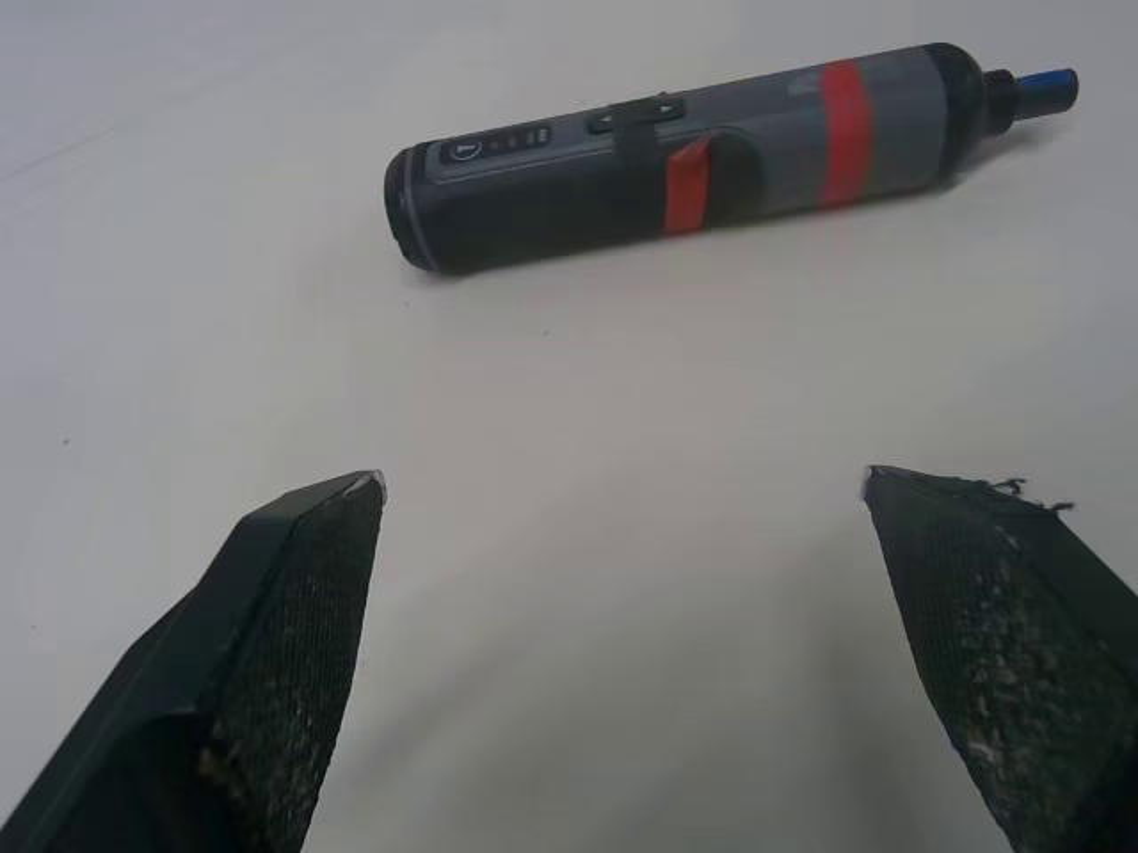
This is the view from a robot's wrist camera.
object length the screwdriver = 17.0 cm.
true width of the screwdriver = 3.2 cm.
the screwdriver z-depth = 16.4 cm.
